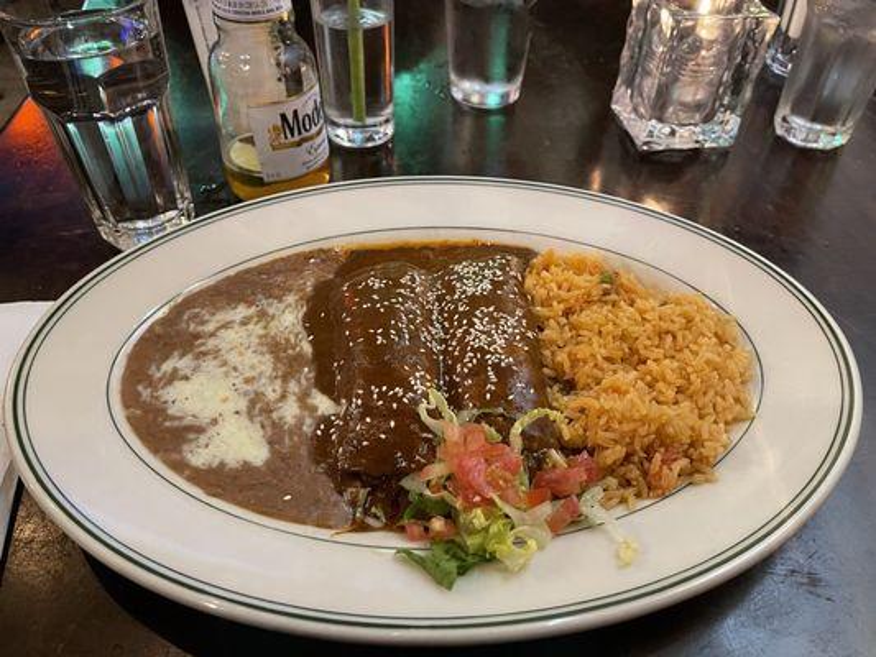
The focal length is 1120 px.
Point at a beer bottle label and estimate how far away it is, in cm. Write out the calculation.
Pixel: (290, 137)
Edge pixels: (273, 181), (314, 84)
Span in pixels = sqrt((314 - 273)**2 + (181 - 84)**2) = 105 px
Physical span ~ 5.5 cm
Distance from the camera = focal length * physical span / span in pixels = 1120 * 5.5 / 105 = 58.7 cm
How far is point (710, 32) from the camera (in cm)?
64.7
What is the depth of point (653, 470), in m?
0.449
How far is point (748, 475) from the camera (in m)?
0.435
